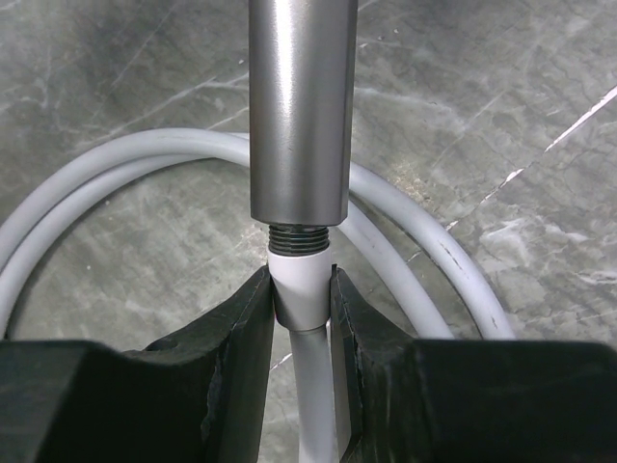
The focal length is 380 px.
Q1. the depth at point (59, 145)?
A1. Depth: 26.3 cm.

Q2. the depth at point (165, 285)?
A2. Depth: 23.3 cm.

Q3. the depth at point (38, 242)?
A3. Depth: 24.7 cm.

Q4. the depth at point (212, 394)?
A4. Depth: 6.1 cm.

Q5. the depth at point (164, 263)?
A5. Depth: 23.4 cm.

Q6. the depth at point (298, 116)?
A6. Depth: 10.7 cm.

